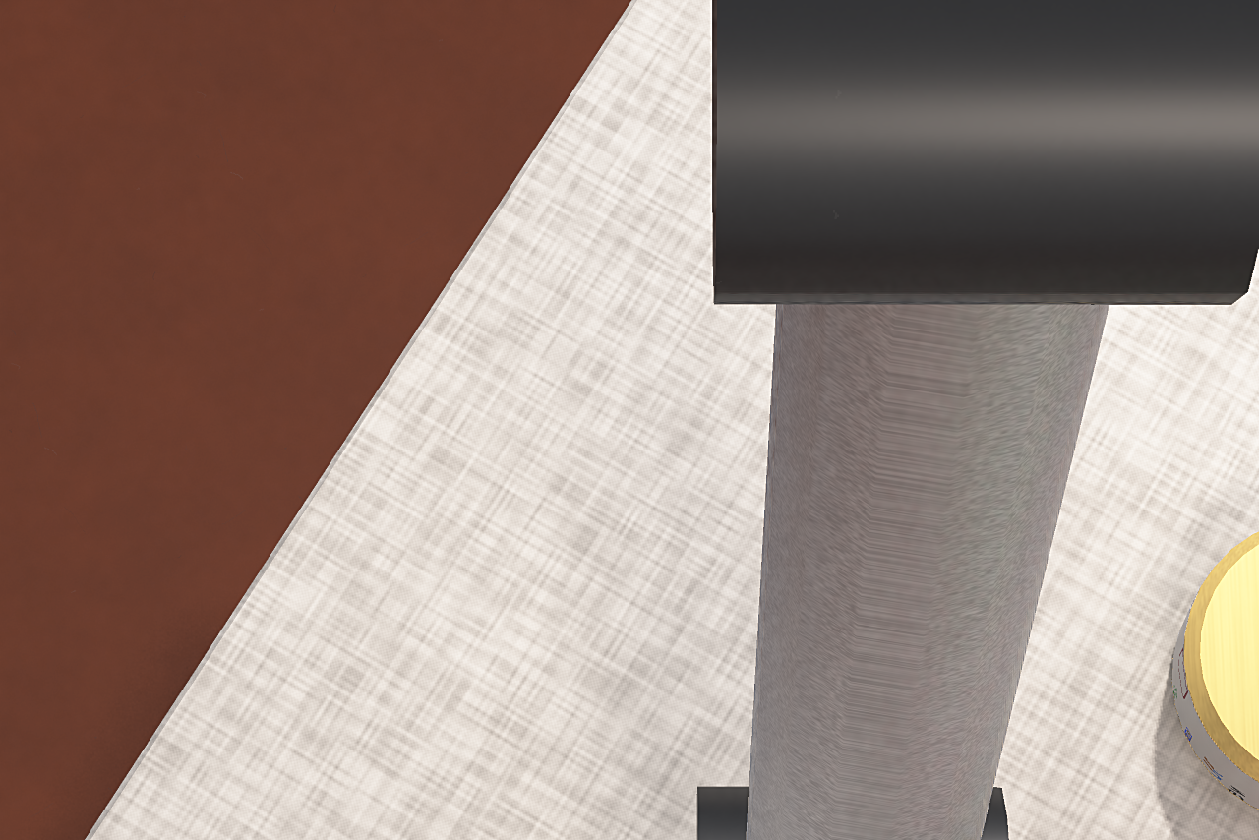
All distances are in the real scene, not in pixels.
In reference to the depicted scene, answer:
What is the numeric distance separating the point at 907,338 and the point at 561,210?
1.824ft

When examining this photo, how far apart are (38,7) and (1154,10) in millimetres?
1545

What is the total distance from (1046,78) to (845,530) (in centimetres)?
15.8

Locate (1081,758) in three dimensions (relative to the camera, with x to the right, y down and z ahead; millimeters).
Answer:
(131, 98, 1081)

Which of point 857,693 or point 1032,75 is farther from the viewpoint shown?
point 857,693

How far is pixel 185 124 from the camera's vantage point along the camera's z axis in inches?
78.19

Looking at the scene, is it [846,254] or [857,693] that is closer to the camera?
[846,254]

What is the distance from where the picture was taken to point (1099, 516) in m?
1.10

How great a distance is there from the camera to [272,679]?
109.1 cm

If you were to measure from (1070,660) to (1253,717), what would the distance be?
0.06 m

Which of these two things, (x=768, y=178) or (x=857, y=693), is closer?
(x=768, y=178)

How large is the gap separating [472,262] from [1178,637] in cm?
24.0

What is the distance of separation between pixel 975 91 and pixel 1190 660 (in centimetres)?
55.4

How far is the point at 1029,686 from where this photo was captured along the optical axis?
108.8cm

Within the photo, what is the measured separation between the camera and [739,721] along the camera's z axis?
1.08 metres

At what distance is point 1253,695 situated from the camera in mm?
1050

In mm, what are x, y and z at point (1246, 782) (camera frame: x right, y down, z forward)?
(175, 103, 1054)

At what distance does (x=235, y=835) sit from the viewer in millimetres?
1076

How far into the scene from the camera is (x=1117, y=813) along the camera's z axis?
107.5 centimetres

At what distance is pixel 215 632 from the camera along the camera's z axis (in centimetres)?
189.8

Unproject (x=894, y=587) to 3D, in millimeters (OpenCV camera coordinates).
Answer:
(48, 31, 680)

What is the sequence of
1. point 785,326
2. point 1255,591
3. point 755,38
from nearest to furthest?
point 755,38
point 785,326
point 1255,591

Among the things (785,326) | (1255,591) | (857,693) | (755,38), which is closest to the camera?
(755,38)
